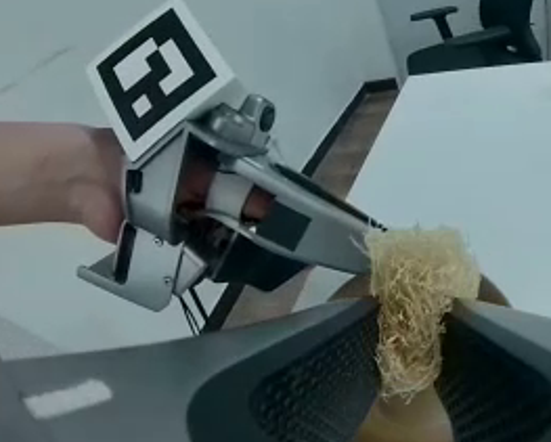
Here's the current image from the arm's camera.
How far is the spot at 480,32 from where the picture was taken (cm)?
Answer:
77.4 cm
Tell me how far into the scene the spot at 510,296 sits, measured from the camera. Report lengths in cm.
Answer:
17.2 cm
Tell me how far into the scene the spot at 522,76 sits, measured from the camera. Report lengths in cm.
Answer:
31.1 cm
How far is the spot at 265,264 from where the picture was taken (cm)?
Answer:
22.2 cm
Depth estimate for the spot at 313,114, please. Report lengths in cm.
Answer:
171.9 cm
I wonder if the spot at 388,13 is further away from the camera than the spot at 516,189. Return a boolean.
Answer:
true
